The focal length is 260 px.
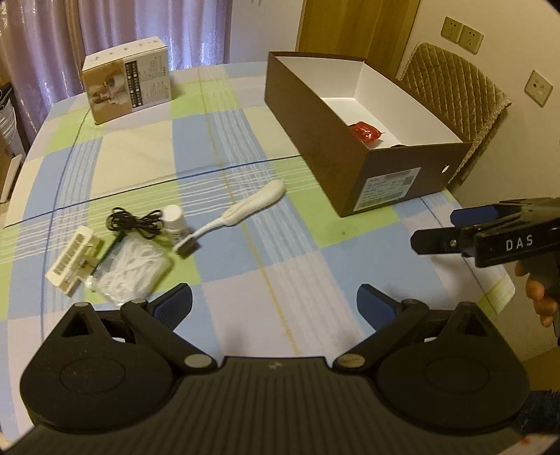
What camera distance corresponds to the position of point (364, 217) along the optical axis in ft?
1.179

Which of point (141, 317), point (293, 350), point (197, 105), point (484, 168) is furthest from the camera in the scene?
point (484, 168)

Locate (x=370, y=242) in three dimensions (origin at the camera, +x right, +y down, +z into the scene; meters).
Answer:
(0.127, 0.026, 0.334)

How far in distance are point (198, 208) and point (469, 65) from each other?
0.927 m

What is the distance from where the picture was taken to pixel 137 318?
0.247 ft

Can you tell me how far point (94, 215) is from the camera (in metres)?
0.310

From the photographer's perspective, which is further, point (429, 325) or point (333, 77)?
point (333, 77)

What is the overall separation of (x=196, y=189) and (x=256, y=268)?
15.0cm

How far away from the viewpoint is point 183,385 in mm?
50

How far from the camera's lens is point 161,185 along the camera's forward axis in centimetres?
35.6

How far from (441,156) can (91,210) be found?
522 mm

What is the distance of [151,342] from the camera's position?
2.57 inches

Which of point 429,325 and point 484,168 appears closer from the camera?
point 429,325

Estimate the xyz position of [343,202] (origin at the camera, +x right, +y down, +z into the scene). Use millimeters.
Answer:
(89, -28, 337)

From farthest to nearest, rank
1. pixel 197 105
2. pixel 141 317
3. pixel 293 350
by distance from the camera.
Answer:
pixel 197 105 → pixel 293 350 → pixel 141 317

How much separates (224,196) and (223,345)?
20.0 centimetres

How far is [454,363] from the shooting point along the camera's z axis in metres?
0.049

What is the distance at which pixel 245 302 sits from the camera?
0.877 ft

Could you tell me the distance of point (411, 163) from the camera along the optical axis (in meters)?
0.308

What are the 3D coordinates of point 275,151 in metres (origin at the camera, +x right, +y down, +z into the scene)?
(0.000, -0.121, 0.429)

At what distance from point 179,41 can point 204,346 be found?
1.570 meters

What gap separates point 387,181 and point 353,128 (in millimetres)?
194

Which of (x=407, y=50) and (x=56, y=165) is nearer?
(x=56, y=165)
